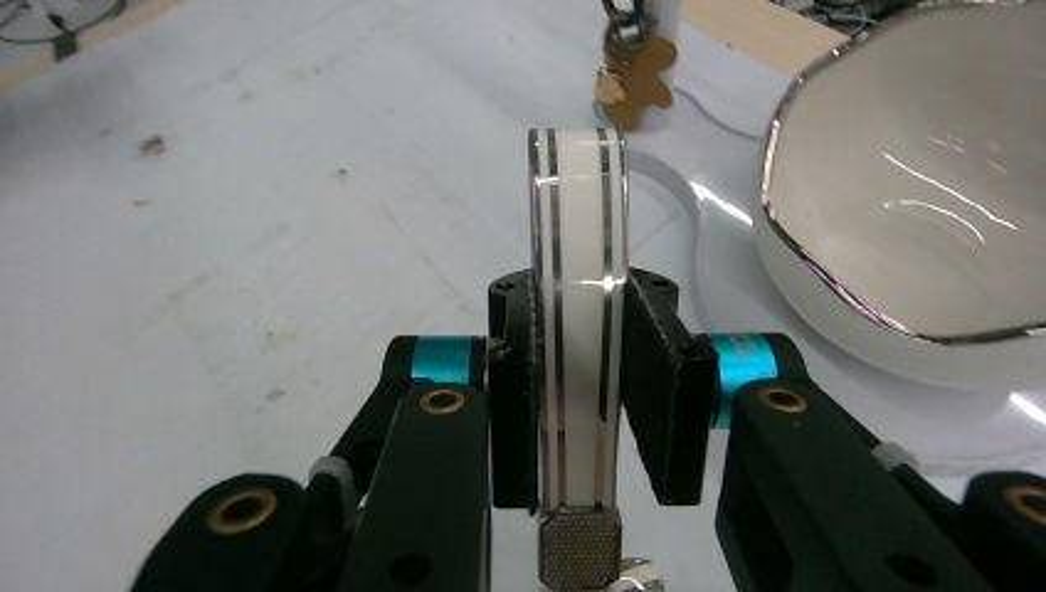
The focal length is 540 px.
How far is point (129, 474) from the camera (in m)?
0.250
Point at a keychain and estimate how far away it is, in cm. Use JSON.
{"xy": [632, 90], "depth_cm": 27.4}
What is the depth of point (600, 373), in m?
0.092
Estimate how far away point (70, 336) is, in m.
0.297
